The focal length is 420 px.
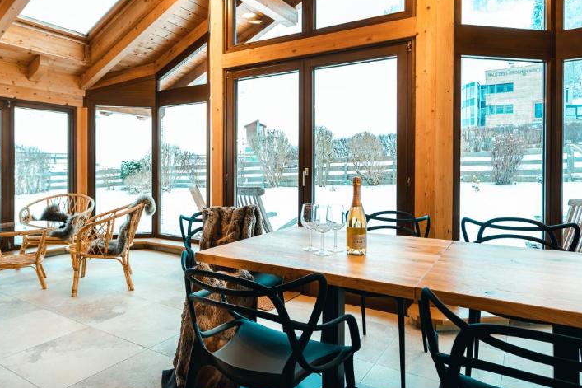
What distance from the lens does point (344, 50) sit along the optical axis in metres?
3.79

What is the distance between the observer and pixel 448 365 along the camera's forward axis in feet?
4.00

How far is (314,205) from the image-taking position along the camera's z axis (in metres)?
2.07

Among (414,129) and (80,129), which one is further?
(80,129)

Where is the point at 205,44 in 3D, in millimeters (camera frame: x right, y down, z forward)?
(-1136, -1980, 5319)

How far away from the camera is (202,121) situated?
5454 millimetres

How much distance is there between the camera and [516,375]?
109 centimetres

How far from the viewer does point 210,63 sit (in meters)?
4.60

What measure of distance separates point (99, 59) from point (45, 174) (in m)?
1.75

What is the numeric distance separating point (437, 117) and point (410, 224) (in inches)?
35.6

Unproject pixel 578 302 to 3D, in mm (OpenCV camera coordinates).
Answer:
(829, 313, 1306)

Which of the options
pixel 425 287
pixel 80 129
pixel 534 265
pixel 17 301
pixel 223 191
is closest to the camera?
pixel 425 287

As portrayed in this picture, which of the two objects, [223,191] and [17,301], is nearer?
[17,301]

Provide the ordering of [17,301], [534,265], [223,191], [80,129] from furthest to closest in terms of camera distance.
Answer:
1. [80,129]
2. [223,191]
3. [17,301]
4. [534,265]

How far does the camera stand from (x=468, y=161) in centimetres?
359

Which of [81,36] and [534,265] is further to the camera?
[81,36]

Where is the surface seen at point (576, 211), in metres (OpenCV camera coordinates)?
(2.29, 0.13, 3.59)

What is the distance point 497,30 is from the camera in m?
3.53

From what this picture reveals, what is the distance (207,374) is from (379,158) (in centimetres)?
234

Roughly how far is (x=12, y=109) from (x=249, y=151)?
10.8ft

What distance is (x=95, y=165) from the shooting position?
579cm

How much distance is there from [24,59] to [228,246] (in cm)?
476

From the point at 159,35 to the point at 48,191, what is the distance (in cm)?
264
